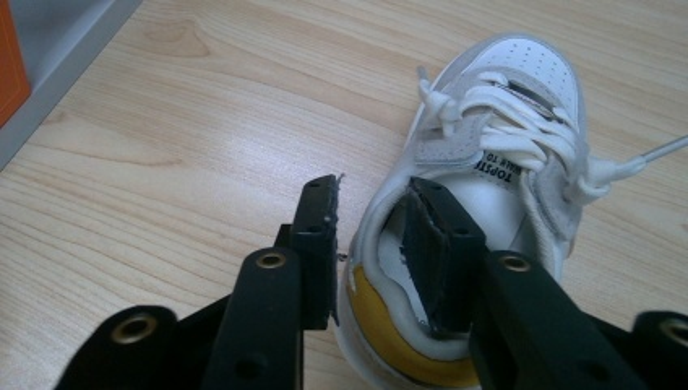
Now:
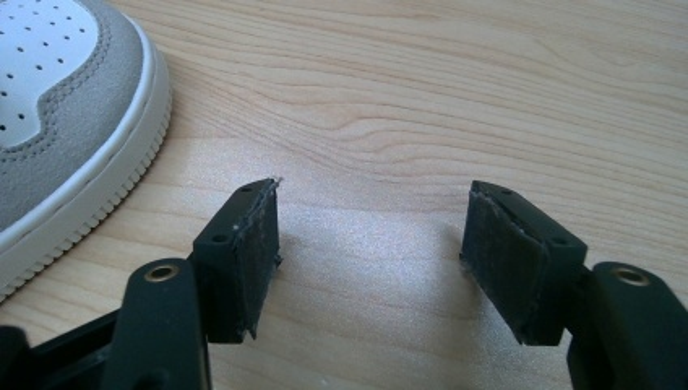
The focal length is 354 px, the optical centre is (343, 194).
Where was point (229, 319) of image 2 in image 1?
on the gripper
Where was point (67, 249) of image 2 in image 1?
out of view
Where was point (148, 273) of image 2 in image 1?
on the gripper
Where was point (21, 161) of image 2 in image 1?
out of view
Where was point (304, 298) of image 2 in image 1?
out of view
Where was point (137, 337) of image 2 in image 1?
on the gripper
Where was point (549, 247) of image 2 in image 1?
on the gripper
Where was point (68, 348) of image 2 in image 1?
on the gripper
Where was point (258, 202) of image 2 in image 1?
on the gripper
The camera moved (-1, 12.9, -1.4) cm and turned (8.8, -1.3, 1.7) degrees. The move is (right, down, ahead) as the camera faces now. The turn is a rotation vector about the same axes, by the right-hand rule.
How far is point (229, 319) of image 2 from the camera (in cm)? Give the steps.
Same point in image 1: it moves with the camera, so can't triangulate
Estimated depth ≈ 6.9 cm
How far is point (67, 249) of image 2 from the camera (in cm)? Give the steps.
Same point in image 1: out of view, so can't triangulate
Estimated depth ≈ 10.4 cm
